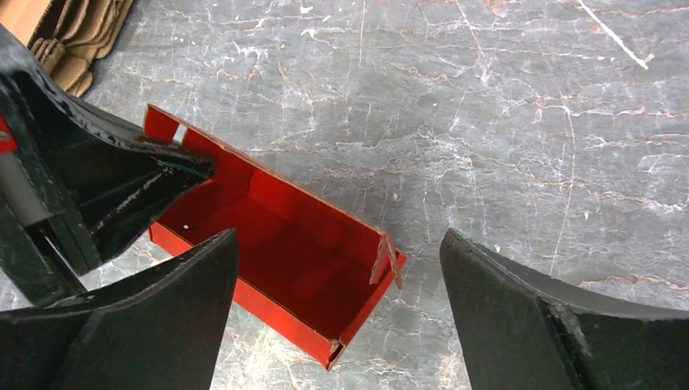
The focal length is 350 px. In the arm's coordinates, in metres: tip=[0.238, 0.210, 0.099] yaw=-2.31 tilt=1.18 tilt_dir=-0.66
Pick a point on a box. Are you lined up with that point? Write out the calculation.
Box: pixel (322, 263)
Spot straight below the gripper: (366, 257)
Offset right in the image ≈ -0.028 m
Offset up in the image ≈ -0.004 m
Image right, in the arm's axes = (cos(yaw), sin(yaw)) = (cos(-2.31), sin(-2.31)) = (-0.674, -0.739)
Image up, in the arm's axes = (-sin(yaw), cos(yaw)) = (0.739, -0.674)
Move = offset right × image right + offset up × image up = -0.028 × (-0.674, -0.739) + (-0.004) × (0.739, -0.674) = (0.016, 0.023) m
New position = tip + move = (0.238, 0.210) + (0.016, 0.023) = (0.254, 0.233) m
Distance to move = √(0.016² + 0.023²) = 0.028 m
Lined up (within 0.02 m)? 0.028 ≥ 0.02, so no
